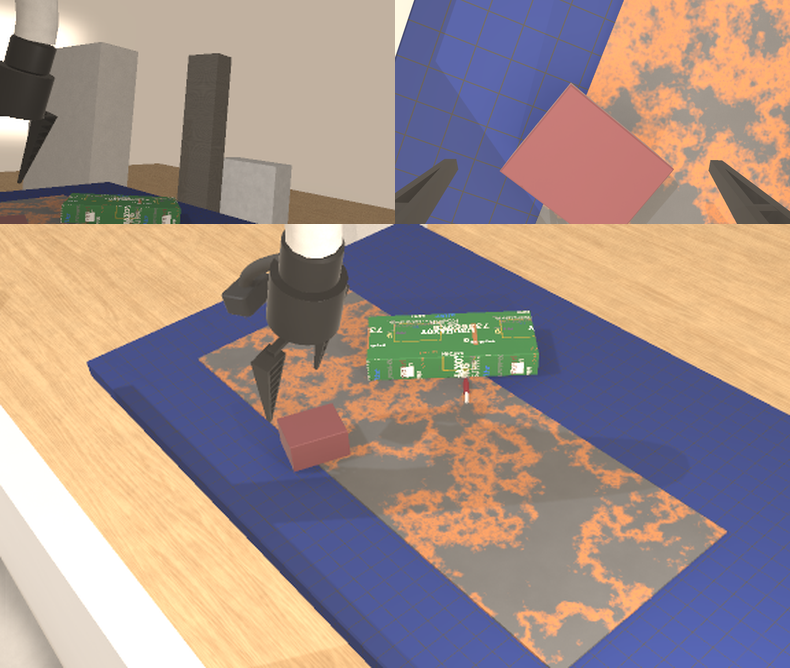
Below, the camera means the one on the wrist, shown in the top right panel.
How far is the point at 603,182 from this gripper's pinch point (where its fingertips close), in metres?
0.049

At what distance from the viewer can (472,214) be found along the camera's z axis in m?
0.192

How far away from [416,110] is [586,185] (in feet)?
0.363

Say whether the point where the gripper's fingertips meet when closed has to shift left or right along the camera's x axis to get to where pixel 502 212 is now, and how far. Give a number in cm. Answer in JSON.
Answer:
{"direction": "left", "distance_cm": 5.3}

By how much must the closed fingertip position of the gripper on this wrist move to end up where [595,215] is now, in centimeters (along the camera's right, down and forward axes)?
(0.5, 3.3, 4.7)

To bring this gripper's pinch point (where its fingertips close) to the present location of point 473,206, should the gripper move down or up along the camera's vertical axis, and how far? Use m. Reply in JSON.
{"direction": "down", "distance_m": 0.039}

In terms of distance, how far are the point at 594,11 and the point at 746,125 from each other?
0.383ft

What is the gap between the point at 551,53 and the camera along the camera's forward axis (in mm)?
185

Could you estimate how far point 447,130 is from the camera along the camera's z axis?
186 mm

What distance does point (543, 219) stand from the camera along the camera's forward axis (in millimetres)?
193

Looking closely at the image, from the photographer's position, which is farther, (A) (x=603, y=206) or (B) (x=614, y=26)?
(B) (x=614, y=26)

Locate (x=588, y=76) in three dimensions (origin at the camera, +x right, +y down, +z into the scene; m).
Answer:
(-0.002, -0.022, 0.188)

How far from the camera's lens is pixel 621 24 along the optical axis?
0.183 m

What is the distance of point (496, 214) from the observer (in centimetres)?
19.3

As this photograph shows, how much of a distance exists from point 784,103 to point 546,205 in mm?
156

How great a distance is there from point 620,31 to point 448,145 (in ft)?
0.399

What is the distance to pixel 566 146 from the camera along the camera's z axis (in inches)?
5.95

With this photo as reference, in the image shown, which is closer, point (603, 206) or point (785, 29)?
point (603, 206)

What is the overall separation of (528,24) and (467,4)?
3.6 centimetres

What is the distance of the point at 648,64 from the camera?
0.186 metres

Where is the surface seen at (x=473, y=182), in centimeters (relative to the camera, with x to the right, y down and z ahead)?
(-7.2, 4.3, 19.0)

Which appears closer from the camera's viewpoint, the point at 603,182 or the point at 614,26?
the point at 603,182

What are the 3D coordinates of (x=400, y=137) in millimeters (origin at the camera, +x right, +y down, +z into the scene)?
(-113, 15, 184)

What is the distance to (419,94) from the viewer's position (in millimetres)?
182

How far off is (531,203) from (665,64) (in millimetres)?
118
